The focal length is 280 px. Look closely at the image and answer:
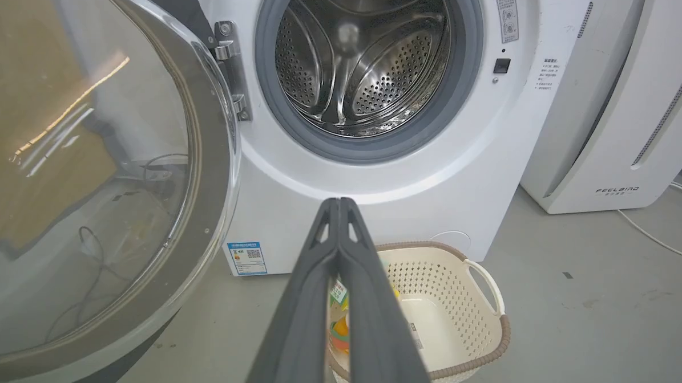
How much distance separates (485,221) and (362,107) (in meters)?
0.46

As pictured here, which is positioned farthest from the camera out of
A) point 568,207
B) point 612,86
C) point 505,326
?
point 568,207

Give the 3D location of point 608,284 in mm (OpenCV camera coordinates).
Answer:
(656, 230, 646)

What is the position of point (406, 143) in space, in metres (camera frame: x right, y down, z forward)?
(0.115, -0.085, 0.497)

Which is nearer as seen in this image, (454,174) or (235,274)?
(454,174)

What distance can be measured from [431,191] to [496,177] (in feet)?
0.42

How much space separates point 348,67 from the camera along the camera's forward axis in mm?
769

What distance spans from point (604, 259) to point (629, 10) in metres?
0.60

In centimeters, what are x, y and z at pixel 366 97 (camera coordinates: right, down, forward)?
(7.0, -27.1, 79.6)

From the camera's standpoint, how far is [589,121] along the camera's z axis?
0.68 m

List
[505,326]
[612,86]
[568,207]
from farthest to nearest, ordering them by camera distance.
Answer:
[568,207], [612,86], [505,326]

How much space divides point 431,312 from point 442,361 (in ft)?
0.33

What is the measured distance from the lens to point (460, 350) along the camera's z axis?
0.52m

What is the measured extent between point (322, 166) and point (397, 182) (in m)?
0.15

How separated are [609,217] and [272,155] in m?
1.04

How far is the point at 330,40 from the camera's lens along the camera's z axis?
72.9 cm

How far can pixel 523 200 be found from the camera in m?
0.92

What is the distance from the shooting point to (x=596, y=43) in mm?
625

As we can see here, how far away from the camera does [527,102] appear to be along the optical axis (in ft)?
1.45

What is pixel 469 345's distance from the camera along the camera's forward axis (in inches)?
19.49

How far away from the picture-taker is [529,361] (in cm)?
51.7

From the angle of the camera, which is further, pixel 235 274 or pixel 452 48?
pixel 235 274

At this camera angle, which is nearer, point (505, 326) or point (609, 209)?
point (505, 326)
